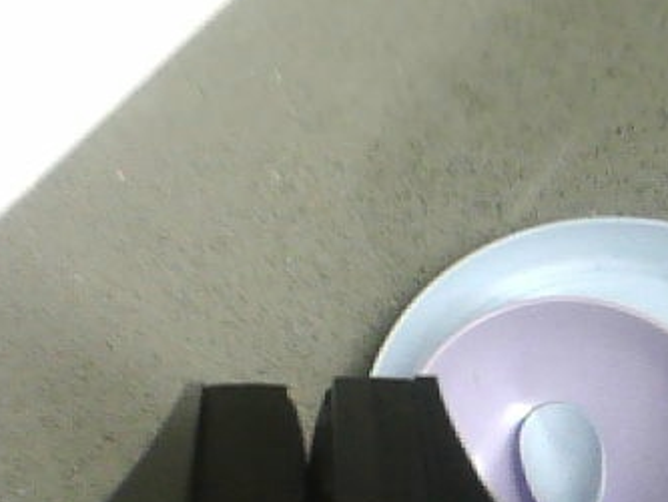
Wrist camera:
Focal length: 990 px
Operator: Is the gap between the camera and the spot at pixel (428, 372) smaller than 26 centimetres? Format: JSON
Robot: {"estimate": false}
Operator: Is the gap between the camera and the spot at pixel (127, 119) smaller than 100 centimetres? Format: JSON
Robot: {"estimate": true}
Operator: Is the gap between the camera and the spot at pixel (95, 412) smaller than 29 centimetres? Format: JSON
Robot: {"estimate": false}
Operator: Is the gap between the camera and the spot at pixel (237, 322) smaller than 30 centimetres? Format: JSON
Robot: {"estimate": false}
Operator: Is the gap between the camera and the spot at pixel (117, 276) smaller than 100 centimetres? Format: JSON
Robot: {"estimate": true}
